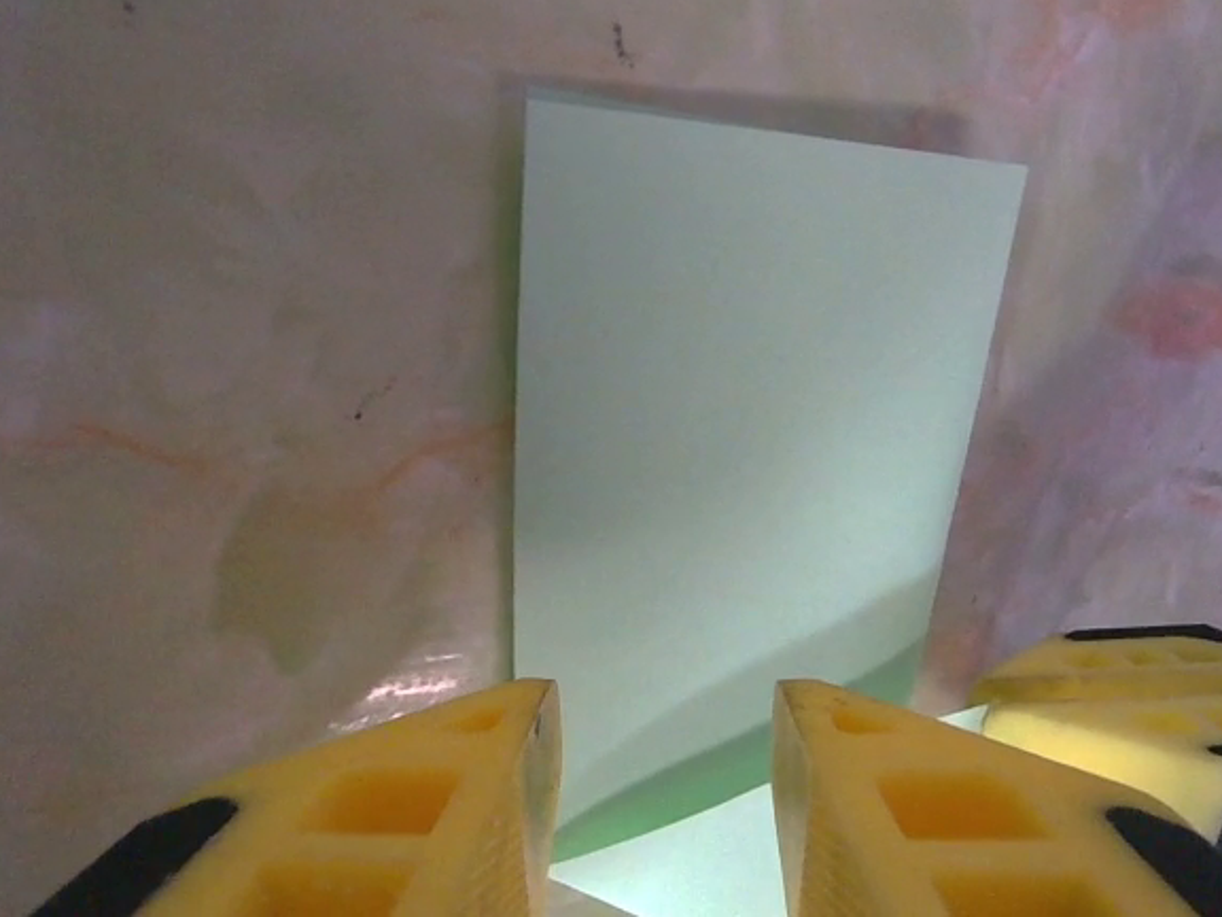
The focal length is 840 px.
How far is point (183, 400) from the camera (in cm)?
7.8
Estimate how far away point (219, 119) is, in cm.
7.5
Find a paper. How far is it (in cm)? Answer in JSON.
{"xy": [756, 310], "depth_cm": 12.7}
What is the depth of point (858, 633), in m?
0.17
